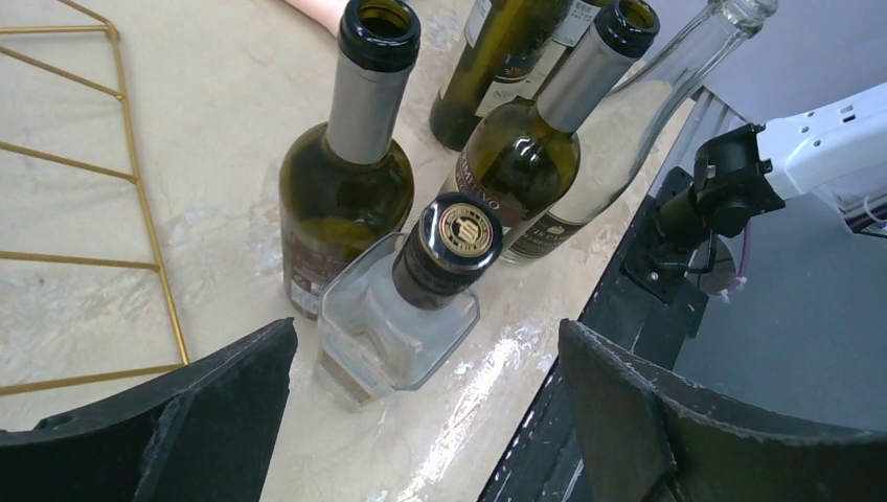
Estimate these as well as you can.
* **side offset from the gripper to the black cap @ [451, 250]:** right: 0.8 centimeters
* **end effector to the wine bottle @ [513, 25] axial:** 29.4 centimeters
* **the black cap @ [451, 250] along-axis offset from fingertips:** 1.4 centimeters
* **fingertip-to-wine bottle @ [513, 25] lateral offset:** right: 5.9 centimeters
